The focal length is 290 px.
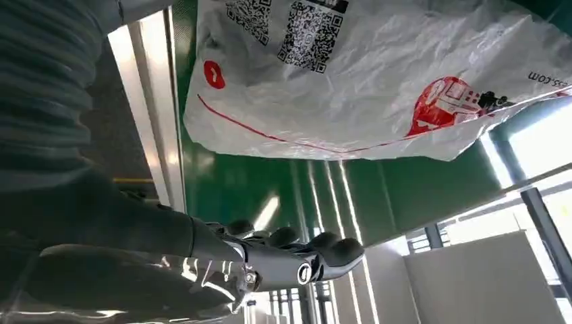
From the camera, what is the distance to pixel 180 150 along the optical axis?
33.5 cm

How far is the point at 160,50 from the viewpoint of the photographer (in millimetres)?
215

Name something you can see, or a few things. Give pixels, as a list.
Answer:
- parcel (378, 82)

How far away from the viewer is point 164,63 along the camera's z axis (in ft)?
0.73

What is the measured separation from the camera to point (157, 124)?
288 millimetres
